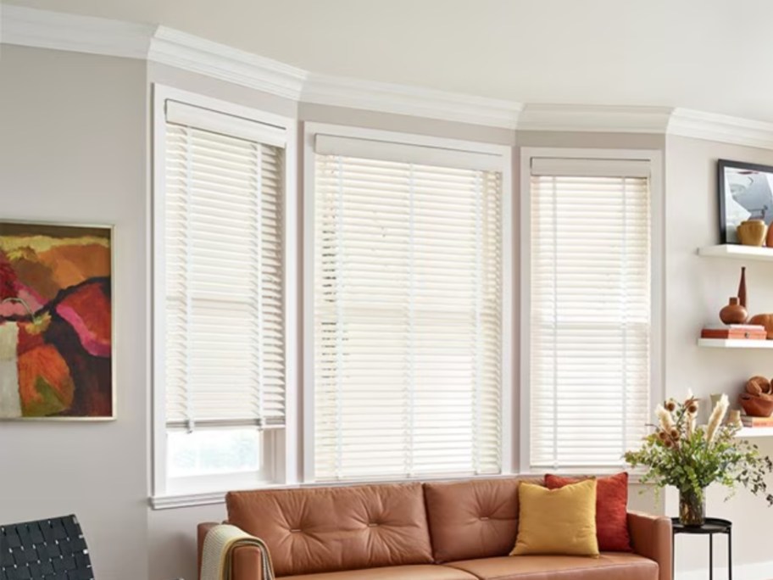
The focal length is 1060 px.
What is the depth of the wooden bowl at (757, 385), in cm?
640.2
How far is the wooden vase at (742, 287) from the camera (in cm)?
638.7
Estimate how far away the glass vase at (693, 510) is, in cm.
556.2
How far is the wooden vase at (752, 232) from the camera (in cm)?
636.3
